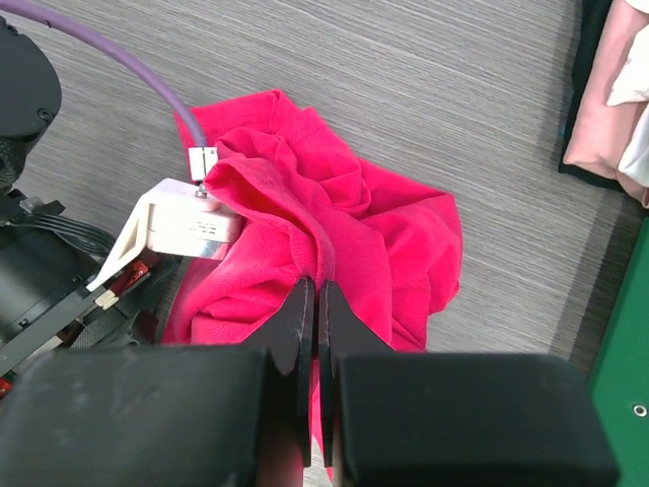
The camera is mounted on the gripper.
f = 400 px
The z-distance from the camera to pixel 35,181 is 29 centimetres.
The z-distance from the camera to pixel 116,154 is 29 centimetres.
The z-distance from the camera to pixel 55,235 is 20 centimetres.
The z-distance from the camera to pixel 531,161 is 29 centimetres.
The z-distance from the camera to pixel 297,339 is 9 centimetres.
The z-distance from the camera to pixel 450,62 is 30 centimetres.
